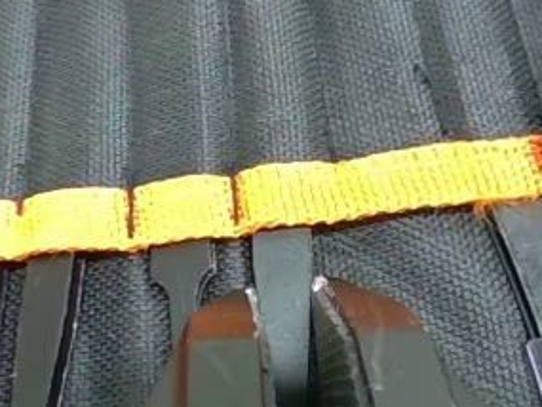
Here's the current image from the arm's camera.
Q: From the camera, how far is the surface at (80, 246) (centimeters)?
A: 10 centimeters.
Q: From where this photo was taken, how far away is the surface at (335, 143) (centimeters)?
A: 11 centimeters.
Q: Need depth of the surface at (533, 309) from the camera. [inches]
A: 4 inches.
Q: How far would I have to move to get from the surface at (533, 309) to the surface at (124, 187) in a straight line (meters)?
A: 0.06 meters.
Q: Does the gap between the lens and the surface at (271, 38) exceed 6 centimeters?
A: Yes.
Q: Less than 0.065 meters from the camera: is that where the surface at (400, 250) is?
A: No.
